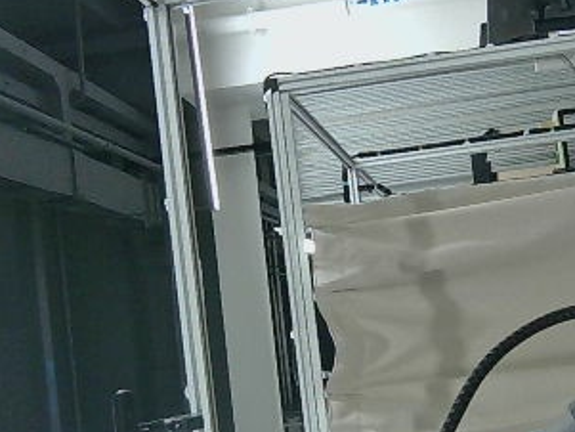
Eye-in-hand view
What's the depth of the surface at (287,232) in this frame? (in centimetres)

195.2 centimetres

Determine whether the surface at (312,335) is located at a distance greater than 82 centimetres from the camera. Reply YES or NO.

YES

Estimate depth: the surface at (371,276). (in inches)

73.8 inches

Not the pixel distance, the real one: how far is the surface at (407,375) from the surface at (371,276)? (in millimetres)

226 millimetres

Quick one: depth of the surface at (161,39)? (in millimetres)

1387 millimetres

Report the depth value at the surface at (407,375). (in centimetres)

185.1 centimetres

